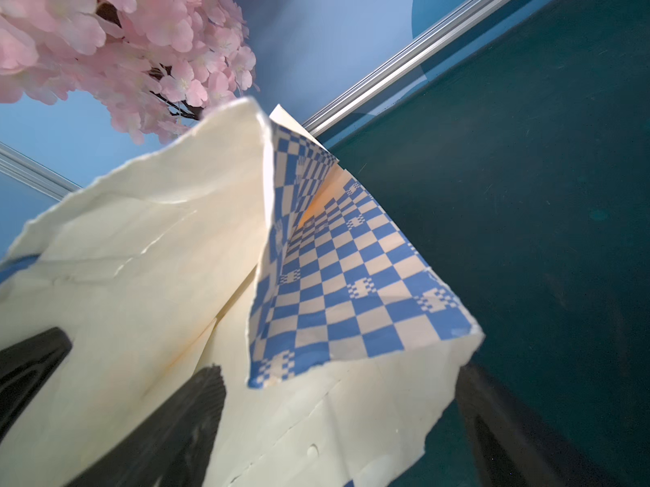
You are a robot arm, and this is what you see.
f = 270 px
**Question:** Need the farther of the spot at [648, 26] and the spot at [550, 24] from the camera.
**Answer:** the spot at [550, 24]

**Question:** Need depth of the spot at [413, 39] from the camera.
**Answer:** around 481 mm

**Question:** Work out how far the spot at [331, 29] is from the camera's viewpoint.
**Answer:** around 461 mm

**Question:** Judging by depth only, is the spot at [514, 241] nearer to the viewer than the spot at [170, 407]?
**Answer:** nope

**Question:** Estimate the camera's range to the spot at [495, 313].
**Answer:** around 284 mm

